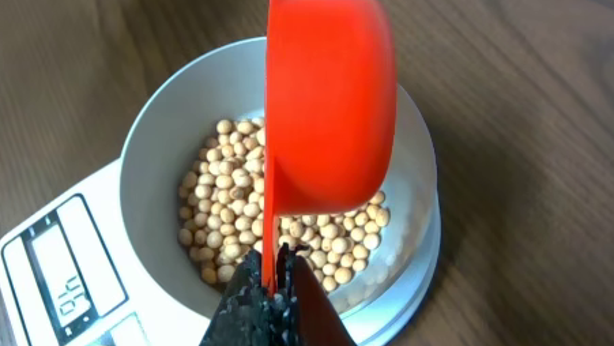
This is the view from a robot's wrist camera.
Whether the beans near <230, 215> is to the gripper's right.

No.

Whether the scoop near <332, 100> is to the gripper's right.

Yes.

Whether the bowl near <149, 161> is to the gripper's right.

No.

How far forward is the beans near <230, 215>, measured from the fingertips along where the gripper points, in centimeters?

Roughly 9cm.

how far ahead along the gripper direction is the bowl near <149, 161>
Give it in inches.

Roughly 4in.

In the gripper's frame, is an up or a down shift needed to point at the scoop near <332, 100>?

Up.

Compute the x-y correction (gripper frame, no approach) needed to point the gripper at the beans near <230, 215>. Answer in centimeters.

1cm to the left, 4cm down.

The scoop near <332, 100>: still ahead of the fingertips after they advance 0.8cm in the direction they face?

Yes.

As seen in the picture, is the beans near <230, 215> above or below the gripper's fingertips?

Above.

